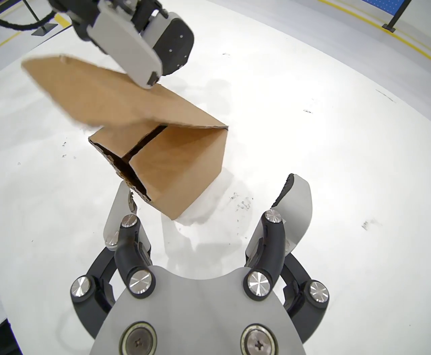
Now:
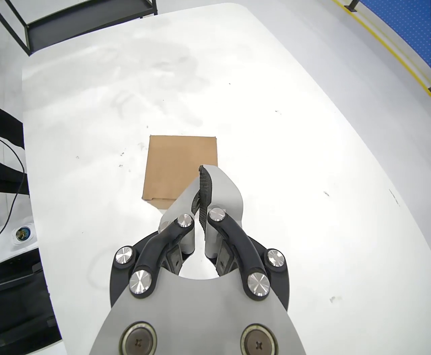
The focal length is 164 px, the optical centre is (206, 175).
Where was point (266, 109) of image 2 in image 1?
[214, 55]
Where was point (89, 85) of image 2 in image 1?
[25, 95]
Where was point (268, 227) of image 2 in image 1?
[253, 165]
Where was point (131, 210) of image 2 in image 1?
[82, 198]
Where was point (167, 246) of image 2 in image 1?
on the gripper
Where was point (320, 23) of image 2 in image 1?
[261, 3]
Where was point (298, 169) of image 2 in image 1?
[267, 98]
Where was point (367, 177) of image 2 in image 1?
[348, 84]
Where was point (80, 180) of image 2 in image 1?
[22, 184]
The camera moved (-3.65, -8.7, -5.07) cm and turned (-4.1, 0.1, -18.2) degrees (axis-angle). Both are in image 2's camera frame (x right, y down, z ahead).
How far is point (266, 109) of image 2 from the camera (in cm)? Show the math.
Match in image 1: (214, 55)
Lens distortion: too large to triangulate
Depth ≈ 31.7 cm
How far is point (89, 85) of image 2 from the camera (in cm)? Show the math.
Match in image 1: (25, 95)
Lens distortion: too large to triangulate
Depth ≈ 31.6 cm
